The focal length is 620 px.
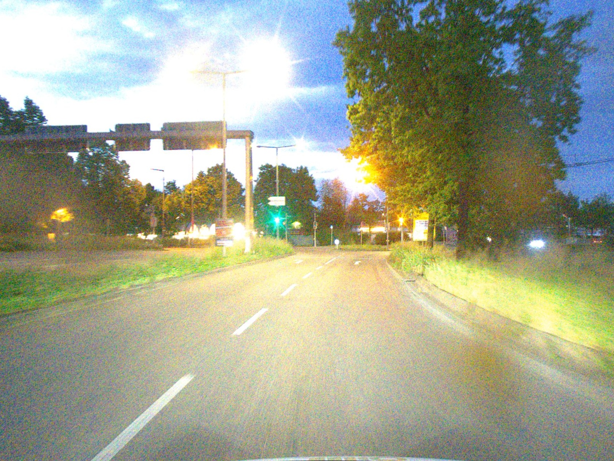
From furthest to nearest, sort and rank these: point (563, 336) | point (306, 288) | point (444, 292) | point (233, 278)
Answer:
point (233, 278)
point (306, 288)
point (444, 292)
point (563, 336)

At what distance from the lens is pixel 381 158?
33.2 m

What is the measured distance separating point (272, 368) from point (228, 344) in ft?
5.44

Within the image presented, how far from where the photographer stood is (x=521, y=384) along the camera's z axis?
6.43 metres

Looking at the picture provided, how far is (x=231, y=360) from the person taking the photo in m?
7.41

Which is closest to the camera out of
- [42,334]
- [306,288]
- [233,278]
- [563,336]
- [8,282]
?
[563,336]

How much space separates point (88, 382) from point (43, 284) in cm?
549

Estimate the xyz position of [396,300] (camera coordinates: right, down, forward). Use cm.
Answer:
(206, 155, 1424)

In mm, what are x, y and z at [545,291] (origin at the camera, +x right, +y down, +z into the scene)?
(3182, 773, 8192)

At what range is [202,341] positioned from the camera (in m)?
8.62

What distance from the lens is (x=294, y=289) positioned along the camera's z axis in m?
16.7

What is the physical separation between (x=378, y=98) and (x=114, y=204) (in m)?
55.0

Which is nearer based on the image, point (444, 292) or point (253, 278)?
point (444, 292)

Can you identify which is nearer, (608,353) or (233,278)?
(608,353)

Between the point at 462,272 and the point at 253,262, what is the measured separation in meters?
18.3

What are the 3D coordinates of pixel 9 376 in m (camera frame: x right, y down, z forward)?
(-3.08, 1.44, 6.51)

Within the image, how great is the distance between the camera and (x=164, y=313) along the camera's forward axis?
1139cm

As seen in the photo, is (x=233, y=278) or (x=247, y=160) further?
(x=247, y=160)

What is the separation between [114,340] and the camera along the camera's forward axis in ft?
28.1

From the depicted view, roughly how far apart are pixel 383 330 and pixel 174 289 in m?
7.96

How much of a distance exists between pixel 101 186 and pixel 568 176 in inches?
2260

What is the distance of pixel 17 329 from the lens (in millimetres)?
9284

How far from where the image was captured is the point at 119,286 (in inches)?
547
